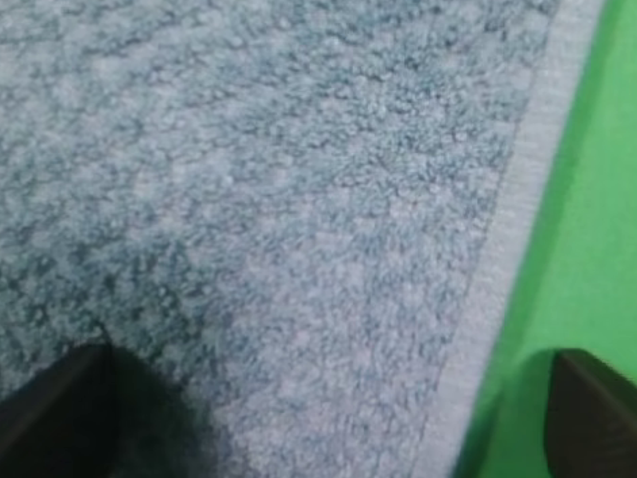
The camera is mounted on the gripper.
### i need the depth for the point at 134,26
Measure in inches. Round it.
Approximately 5 in.

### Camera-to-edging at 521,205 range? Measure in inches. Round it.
Approximately 5 in.

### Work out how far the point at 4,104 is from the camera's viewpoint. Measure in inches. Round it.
Approximately 5 in.

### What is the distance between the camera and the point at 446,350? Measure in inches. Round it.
Approximately 5 in.

